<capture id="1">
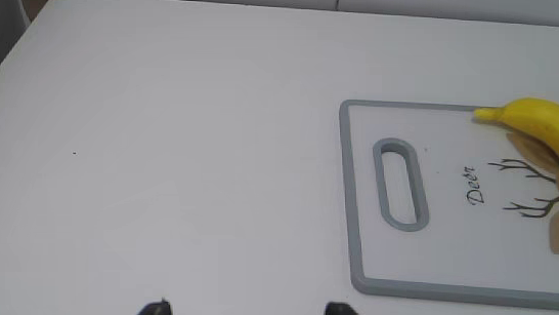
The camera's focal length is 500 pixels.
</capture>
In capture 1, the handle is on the right.
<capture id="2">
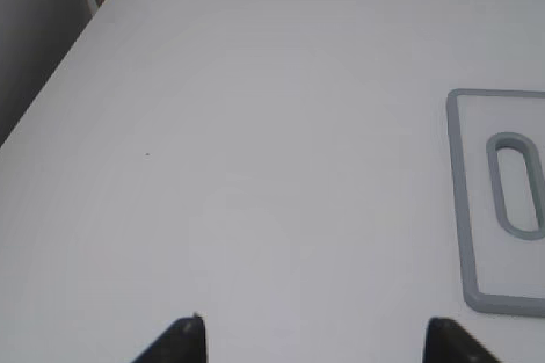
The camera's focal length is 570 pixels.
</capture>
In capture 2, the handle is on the right.
